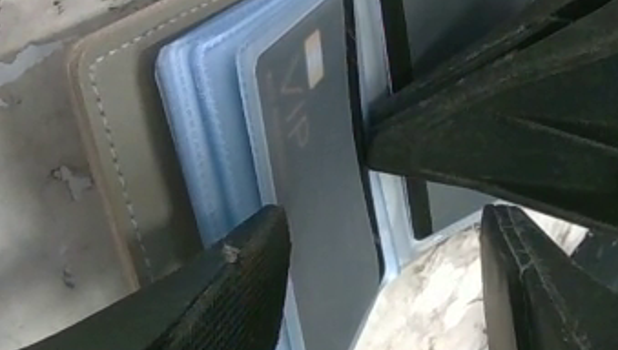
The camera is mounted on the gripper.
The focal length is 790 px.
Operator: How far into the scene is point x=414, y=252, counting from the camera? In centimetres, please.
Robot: 23.8
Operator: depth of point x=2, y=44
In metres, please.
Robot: 0.146
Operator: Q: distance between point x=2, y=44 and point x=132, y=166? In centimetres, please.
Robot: 3.1
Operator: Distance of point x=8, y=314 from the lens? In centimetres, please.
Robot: 16.0
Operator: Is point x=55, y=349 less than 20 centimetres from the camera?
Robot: Yes.
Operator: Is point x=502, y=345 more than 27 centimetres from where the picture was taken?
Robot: No.
